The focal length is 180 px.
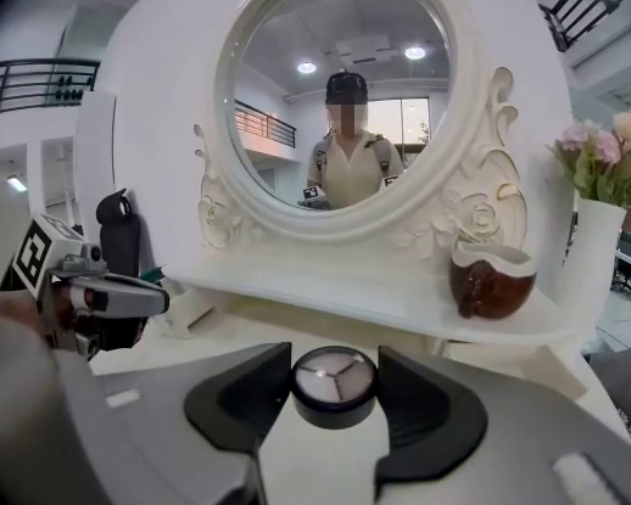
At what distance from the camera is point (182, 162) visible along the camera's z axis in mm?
485

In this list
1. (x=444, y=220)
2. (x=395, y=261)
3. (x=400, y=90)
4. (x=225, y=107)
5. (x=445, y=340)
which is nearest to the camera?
(x=445, y=340)

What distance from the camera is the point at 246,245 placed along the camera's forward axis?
40.1 cm

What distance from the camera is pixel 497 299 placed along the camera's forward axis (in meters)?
0.12

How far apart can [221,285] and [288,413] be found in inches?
8.38

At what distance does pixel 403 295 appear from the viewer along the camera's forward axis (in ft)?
0.72

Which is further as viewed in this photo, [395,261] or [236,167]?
[236,167]

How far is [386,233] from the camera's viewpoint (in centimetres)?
26.5

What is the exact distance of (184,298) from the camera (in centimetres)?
29.4

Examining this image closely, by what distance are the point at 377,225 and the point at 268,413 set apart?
25.1 centimetres

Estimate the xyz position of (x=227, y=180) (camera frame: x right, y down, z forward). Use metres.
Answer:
(-0.185, -0.148, 0.356)

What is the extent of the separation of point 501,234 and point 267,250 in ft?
1.33

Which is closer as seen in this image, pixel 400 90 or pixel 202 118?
pixel 202 118

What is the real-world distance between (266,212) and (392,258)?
238 millimetres

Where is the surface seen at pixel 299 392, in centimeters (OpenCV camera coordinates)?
(-0.9, 6.6, 7.5)

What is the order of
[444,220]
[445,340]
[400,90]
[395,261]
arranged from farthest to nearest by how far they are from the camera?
[400,90] > [395,261] > [444,220] > [445,340]

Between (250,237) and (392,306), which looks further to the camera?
(250,237)

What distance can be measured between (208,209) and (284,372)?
0.45m

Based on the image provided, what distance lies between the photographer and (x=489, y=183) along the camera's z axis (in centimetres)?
17.9

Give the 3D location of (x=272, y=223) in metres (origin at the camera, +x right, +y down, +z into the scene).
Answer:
(-0.081, -0.054, 0.338)

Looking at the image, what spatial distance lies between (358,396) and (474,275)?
0.475ft

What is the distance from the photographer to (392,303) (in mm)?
203

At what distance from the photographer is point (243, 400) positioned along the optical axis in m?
0.05
